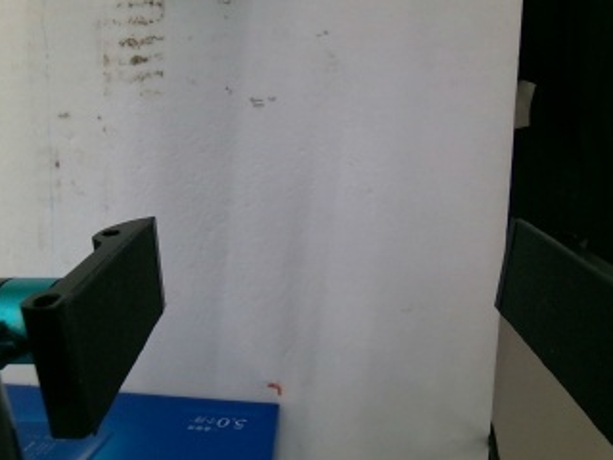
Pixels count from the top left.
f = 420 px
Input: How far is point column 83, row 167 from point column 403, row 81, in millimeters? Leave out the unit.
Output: 214
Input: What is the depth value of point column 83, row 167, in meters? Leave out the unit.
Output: 0.267
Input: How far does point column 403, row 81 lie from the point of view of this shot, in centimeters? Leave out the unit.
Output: 26.4
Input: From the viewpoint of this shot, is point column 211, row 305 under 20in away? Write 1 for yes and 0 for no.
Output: 1
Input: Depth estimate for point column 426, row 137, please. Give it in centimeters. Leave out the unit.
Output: 26.8
